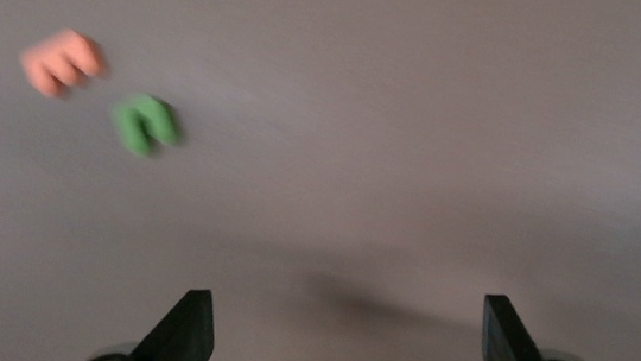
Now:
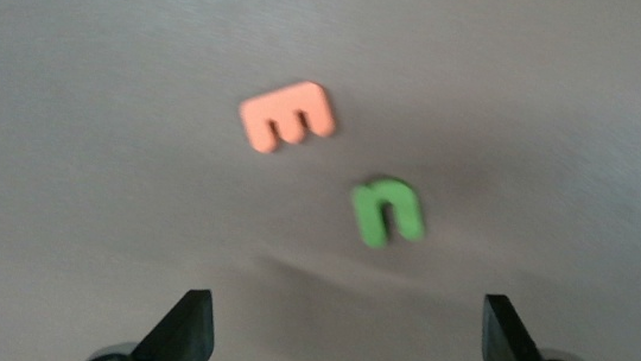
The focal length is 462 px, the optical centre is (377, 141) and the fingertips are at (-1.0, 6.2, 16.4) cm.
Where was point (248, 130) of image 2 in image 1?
[26, 73]
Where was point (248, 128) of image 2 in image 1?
[26, 72]
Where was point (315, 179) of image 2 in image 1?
[89, 113]
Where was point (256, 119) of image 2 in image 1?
[32, 63]
